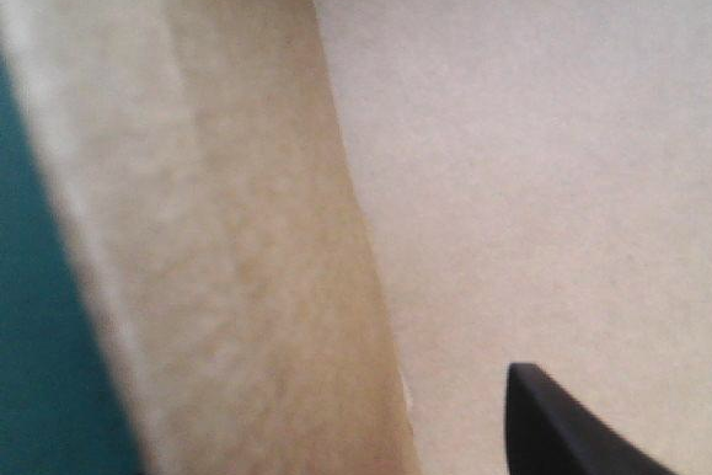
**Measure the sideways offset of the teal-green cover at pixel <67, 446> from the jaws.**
That's 3.5 in left.

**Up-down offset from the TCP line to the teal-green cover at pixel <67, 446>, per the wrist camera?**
Looks like 1.4 in down.

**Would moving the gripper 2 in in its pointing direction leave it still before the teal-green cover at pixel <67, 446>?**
no

